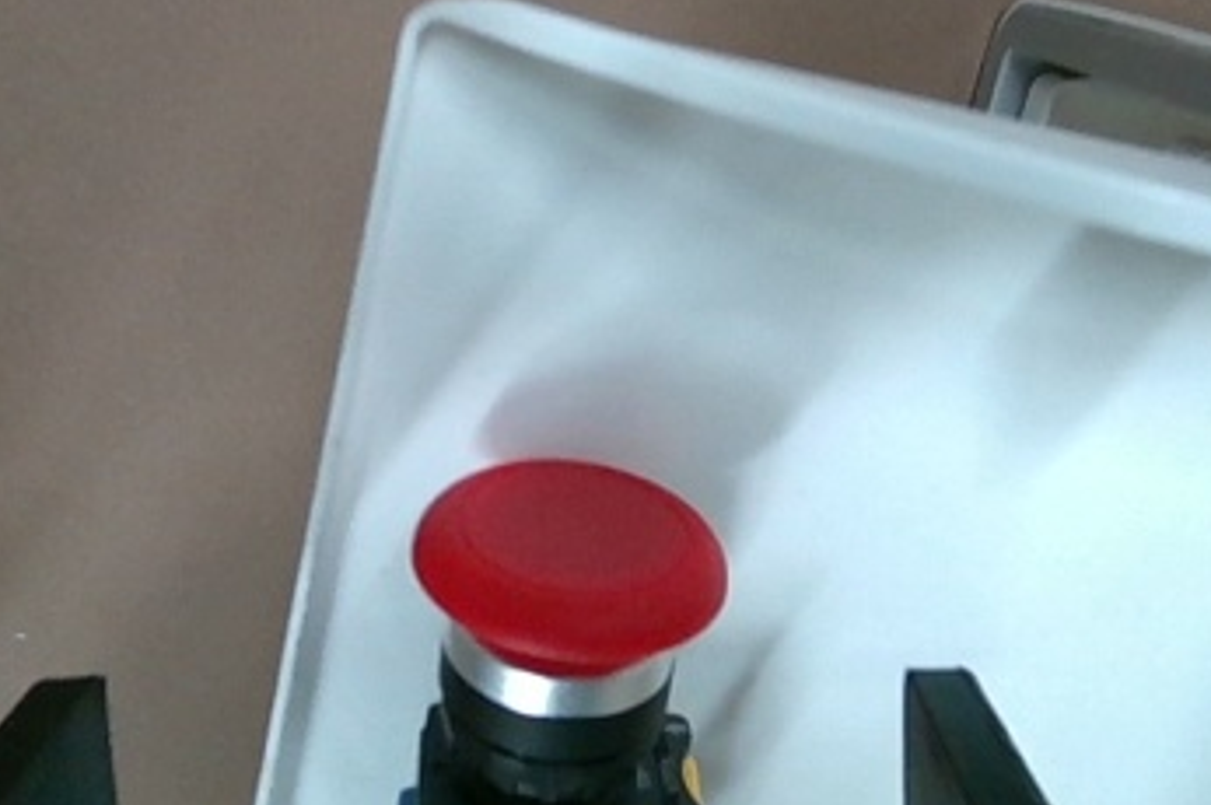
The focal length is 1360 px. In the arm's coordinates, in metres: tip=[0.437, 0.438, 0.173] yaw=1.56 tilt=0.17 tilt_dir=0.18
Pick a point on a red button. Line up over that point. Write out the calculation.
Red button: at (572, 561)
Where the gripper would land: (507, 695)
Error right in the image: about 0.008 m
Error up in the image: about 0.014 m
Image right, in the arm's axes = (cos(yaw), sin(yaw)) = (cos(1.56), sin(1.56)) = (0.011, 1.000)
Image up, in the arm's axes = (-sin(yaw), cos(yaw)) = (-1.000, 0.011)
Move = error right * image right + error up * image up = 0.008 * (0.011, 1.000) + 0.014 * (-1.000, 0.011) = (-0.014, 0.008) m
New position = tip + move = (0.437, 0.438) + (-0.014, 0.008) = (0.423, 0.446) m
Length of the move = sqrt((-0.014)^2 + 0.008^2) = 0.016 m
Lined up before the move (within 0.02 m)? 0.016 < 0.02, so yes
